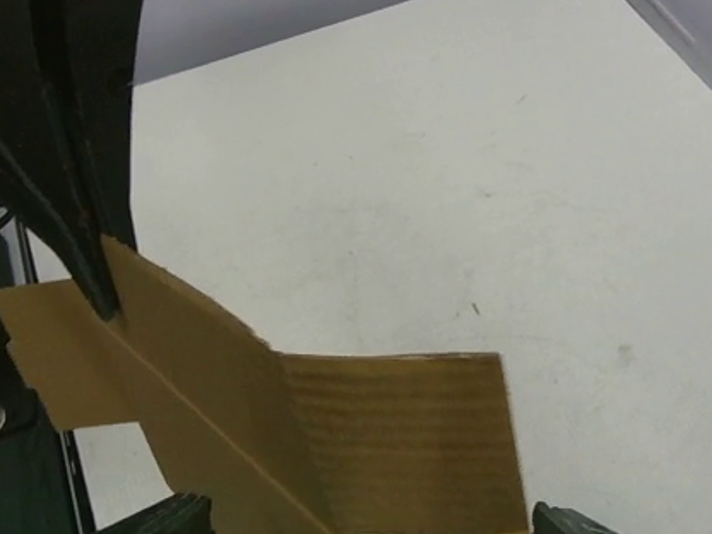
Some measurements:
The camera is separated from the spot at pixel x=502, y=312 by 56.4 cm.
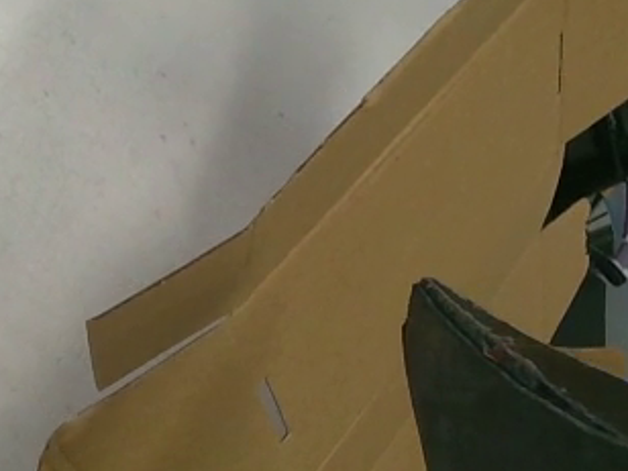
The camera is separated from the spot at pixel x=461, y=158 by 27.1 cm.
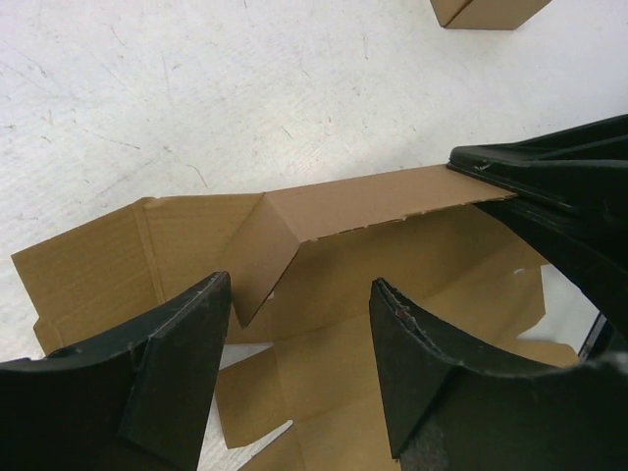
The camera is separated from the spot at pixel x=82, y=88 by 22.8 cm.
